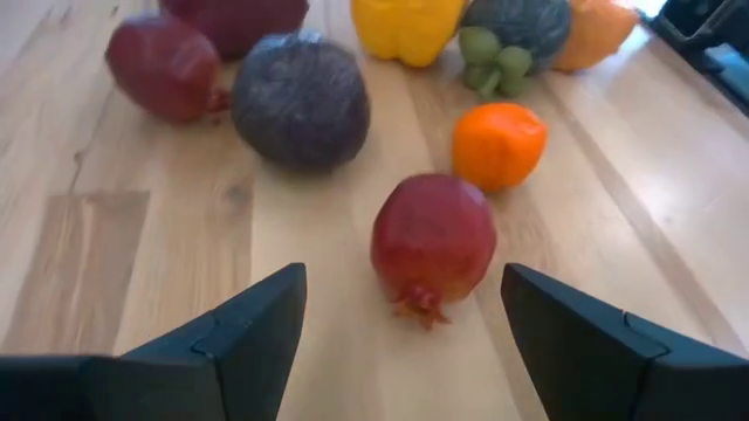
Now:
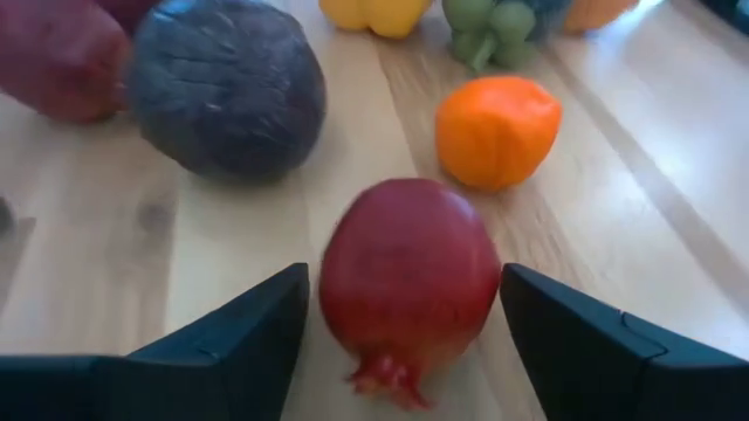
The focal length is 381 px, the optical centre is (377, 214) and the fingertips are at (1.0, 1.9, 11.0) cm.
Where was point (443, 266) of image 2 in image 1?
[459, 233]
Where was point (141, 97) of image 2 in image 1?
[246, 107]
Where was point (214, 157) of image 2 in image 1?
[295, 153]
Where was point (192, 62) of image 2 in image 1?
[284, 84]
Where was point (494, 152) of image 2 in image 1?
[496, 161]
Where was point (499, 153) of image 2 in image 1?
[499, 162]
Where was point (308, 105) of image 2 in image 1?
[359, 119]
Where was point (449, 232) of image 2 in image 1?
[463, 208]
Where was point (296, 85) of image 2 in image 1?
[353, 104]
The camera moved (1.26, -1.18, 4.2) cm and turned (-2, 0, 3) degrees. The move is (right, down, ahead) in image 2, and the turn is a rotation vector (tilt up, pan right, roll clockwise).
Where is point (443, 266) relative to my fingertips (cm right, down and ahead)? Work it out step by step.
Match in image 1: (459, 233)
Lens distortion: small
With the camera's turn undone = (459, 233) rotated by (2, 0, -3) degrees = (459, 215)
Parallax in y = 215 − 266 = -51 px
Pixels from centre = 215 − 214 = 1 px
Depth = (focal length × move down − pixels from centre × move ahead) / parallax = (381 × (-1.18) − 1 × 4.2) / (-51) = (-449.58 − 4.2) / (-51) = -453.78 / (-51) = 8.9 cm
Right of the camera = (x − centre x) × depth / focal length = (443 − 377) × 8.9 / 381 = 1.5 cm
Down from the camera = (y − centre y) × depth / focal length = (266 − 214) × 8.9 / 381 = 1.2 cm
From the fingertips = (right, down, depth) − fingertips = (1.5, 1.2, 8.9) − (1.0, 1.9, 11.0) = (0.5, -0.7, -2.1) cm
Is that point where the fingertips would close? maybe
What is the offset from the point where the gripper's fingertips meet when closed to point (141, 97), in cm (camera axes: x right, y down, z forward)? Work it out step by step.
Match in image 1: (246, 107)
Lens distortion: small
With the camera's turn undone = (246, 107) rotated by (2, 0, -3) degrees = (239, 100)
Parallax in x = 239 − 141 = 98 px
Pixels from centre = 239 − 377 = -138 px
Depth = (focal length × move right − pixels from centre × move ahead) / parallax = (381 × 1.26 − (-138) × 4.2) / 98 = (480.06 − (-579.6)) / 98 = 1059.66 / 98 = 10.8 cm
Right of the camera = (x − centre x) × depth / focal length = (141 − 377) × 10.8 / 381 = -6.7 cm
Down from the camera = (y − centre y) × depth / focal length = (97 − 214) × 10.8 / 381 = -3.3 cm
From the fingertips = (right, down, depth) − fingertips = (-6.7, -3.3, 10.8) − (1.0, 1.9, 11.0) = (-7.7, -5.2, -0.2) cm
Is that point where the fingertips would close? no
